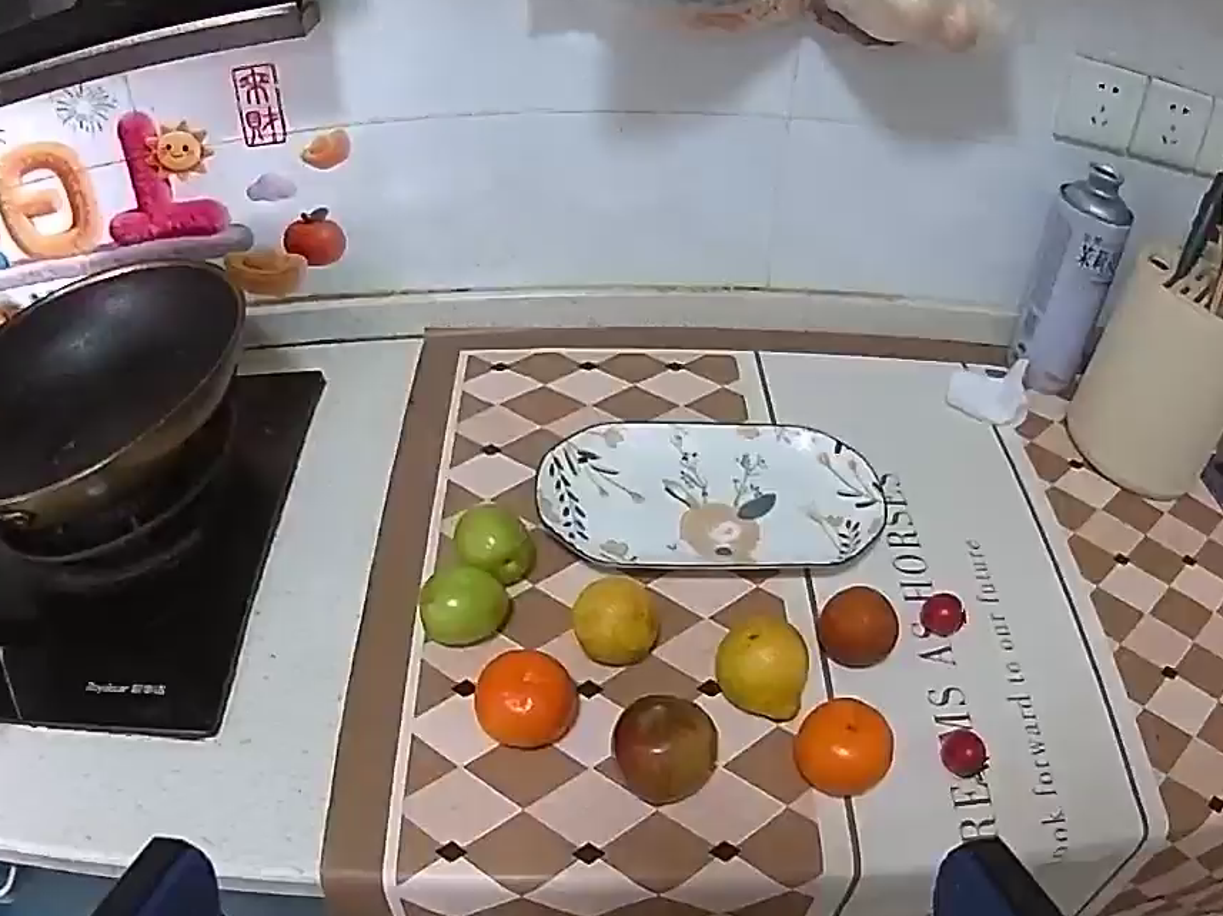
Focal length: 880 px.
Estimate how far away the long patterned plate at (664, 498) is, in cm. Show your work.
True size ≈ 27.7 cm
Opposite edges: (537, 496), (882, 496)
Size in the image = 882 - 537 = 345 px
Distance from the camera = focal length · true size / size in the image = 880 · 27.7 / 345 = 70.7 cm
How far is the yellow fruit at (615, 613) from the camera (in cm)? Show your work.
True size ≈ 5.8 cm
Opposite edges: (615, 577), (615, 665)
Size in the image = 665 - 577 = 88 px
Distance from the camera = focal length · true size / size in the image = 880 · 5.8 / 88 = 58.0 cm
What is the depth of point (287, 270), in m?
0.798
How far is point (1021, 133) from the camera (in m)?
0.663
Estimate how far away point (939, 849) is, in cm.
50.4
